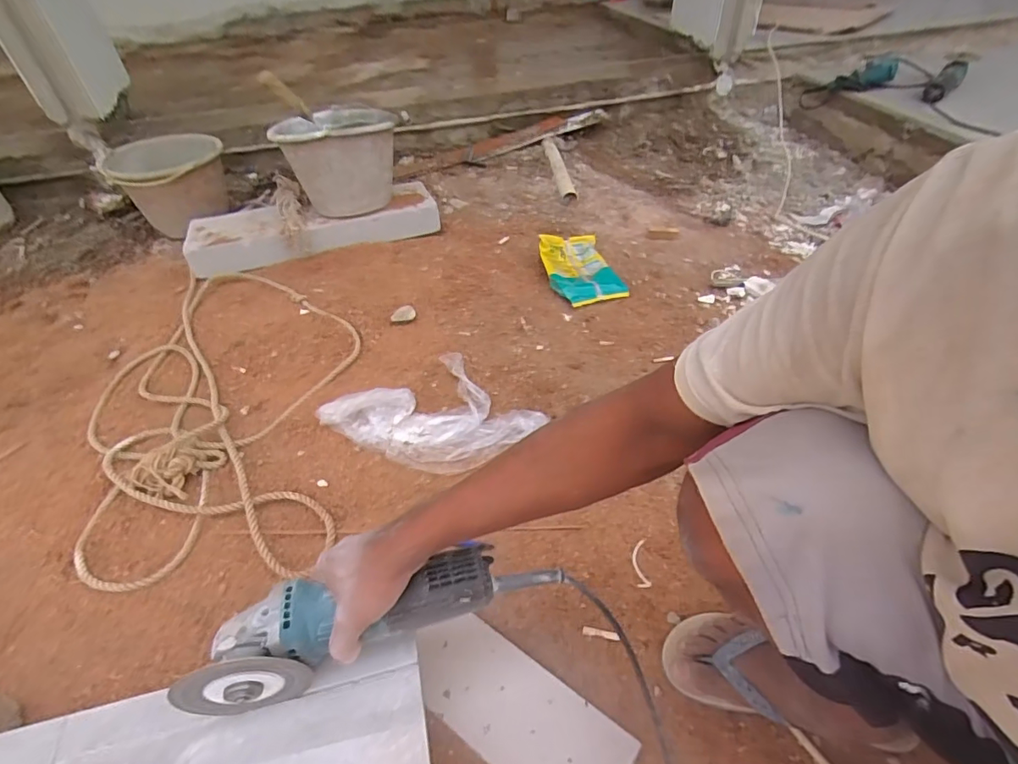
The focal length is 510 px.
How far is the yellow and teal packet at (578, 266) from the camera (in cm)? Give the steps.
Opposite edges: (539, 235), (628, 296)
Real size ≈ 25.4 cm
Apparent size = √((628 − 539)² + (296 − 235)²) = 108 px
Depth = focal length × real size ÷ apparent size = 510 × 25.4 ÷ 108 = 119.9 cm
